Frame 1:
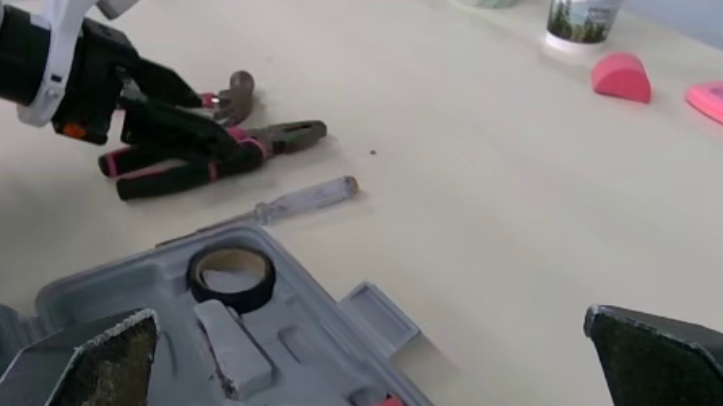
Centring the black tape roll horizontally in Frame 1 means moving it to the right.
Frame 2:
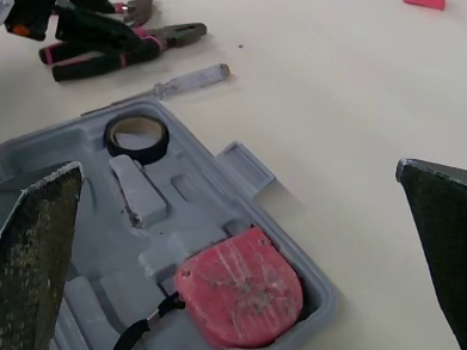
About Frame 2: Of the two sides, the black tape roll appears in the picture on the left.
